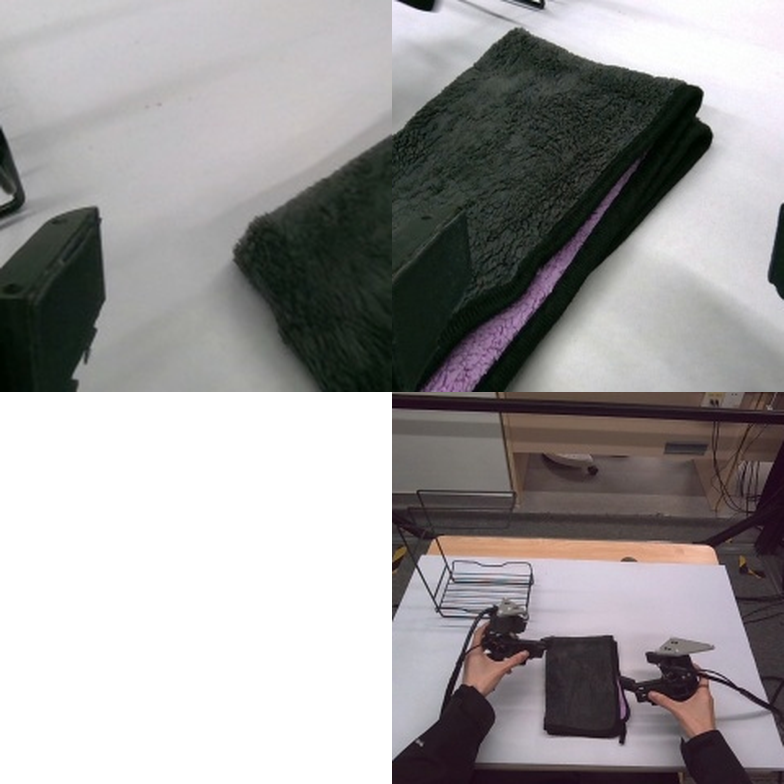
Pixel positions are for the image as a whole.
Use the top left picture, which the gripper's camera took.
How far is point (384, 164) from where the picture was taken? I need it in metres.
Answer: About 0.177 m.
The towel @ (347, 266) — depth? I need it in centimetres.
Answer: About 15.4 cm.
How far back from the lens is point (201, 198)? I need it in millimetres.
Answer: About 184 mm.
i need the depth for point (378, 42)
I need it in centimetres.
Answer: About 25.5 cm.
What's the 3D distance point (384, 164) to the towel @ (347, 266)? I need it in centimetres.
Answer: About 4.9 cm.
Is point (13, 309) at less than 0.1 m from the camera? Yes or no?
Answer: Yes.
